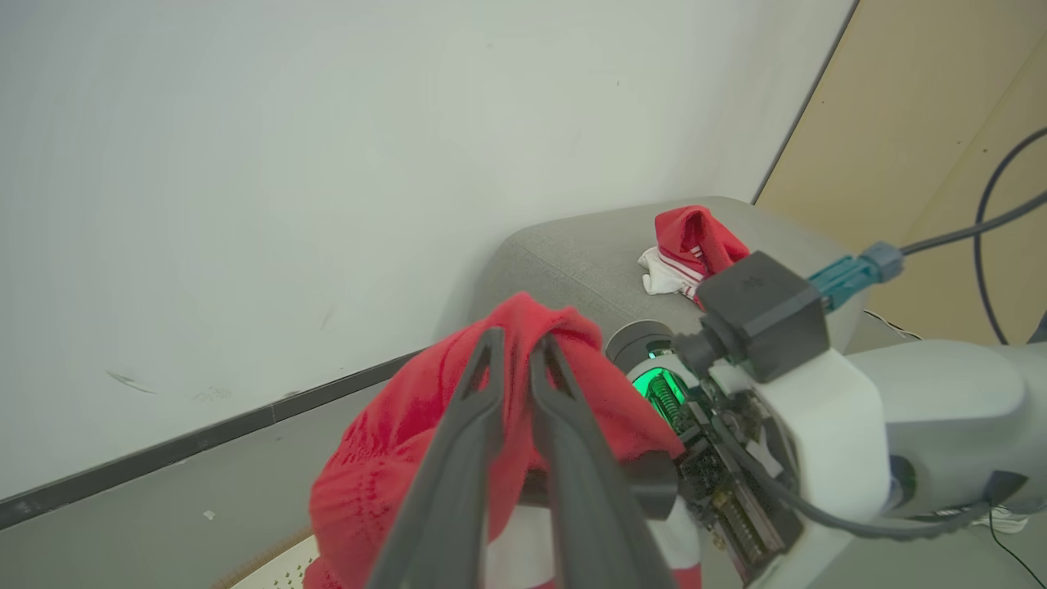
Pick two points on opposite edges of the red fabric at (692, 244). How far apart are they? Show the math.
Actual size ≈ 7.3 cm
Edges: (677, 261), (717, 220)
Size in pixels = sqrt((717 - 677)^2 + (261 - 220)^2) = 57 px
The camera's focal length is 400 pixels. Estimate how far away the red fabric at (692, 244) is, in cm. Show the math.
Depth = focal length * actual size / size in pixels = 400 * 7.3 / 57 = 51.2 cm
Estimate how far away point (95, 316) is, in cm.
41.2
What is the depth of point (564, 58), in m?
0.652
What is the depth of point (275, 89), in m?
0.416
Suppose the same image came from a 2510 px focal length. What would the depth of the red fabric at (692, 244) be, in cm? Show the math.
Depth = focal length * actual size / size in pixels = 2510 * 7.3 / 57 = 321.5 cm
